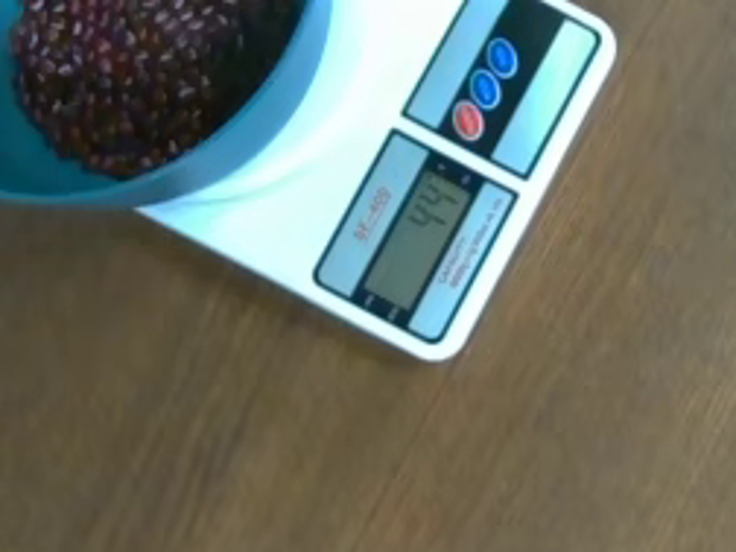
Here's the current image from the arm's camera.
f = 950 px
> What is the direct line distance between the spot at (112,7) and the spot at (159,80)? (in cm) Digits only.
4
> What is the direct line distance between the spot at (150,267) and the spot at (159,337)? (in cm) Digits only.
3
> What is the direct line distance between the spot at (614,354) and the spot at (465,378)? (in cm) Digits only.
6
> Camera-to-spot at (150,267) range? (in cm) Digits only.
41
